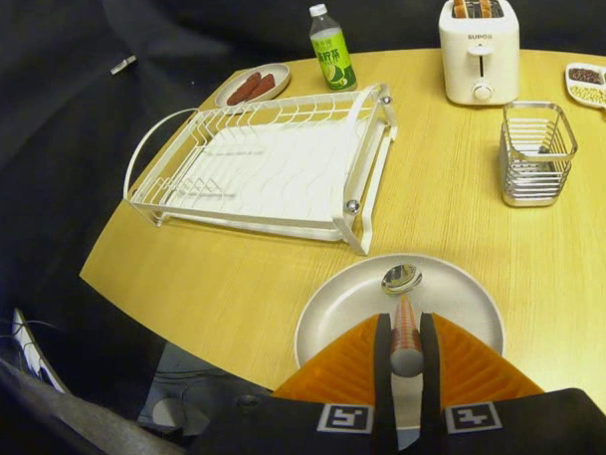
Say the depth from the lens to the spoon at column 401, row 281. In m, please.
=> 0.307 m.
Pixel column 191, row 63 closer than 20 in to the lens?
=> No.
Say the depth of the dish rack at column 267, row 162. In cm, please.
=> 53.9 cm.
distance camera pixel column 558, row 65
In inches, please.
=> 16.5 in.
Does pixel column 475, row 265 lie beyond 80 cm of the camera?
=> No.
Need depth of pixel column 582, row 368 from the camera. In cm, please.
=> 19.1 cm.
